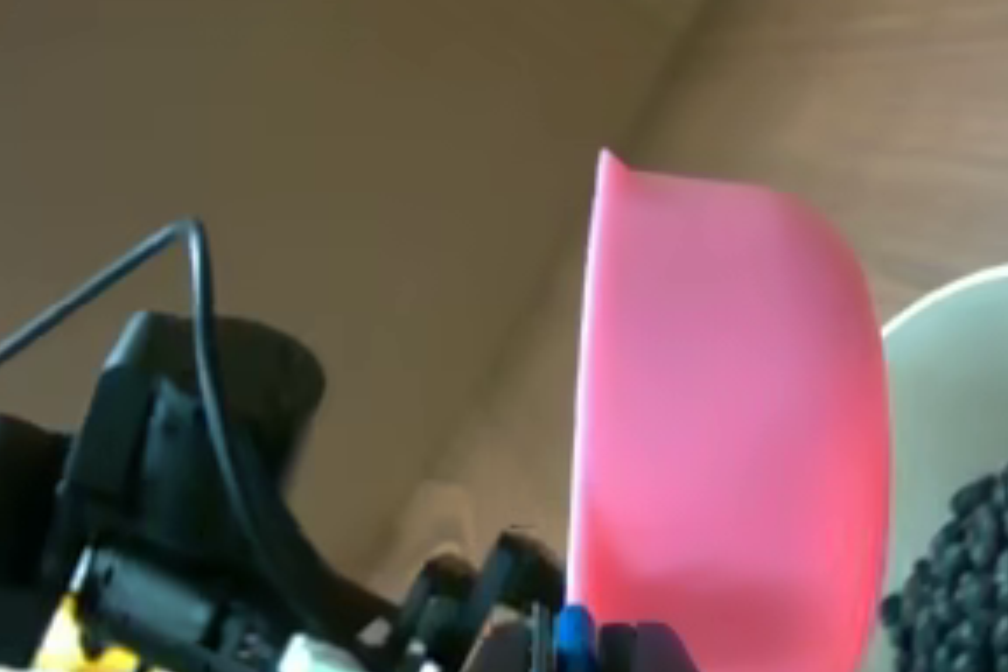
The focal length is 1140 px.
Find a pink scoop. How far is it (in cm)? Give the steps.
Pixel: (729, 456)
Edges: (575, 445), (886, 462)
Size in pixels = sqrt((886 - 575)**2 + (462 - 445)**2) = 311 px
Actual size ~ 3.5 cm
Depth = focal length * actual size / size in pixels = 1140 * 3.5 / 311 = 12.8 cm
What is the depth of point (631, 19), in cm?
103.0
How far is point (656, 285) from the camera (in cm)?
12.8
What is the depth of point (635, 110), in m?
1.05
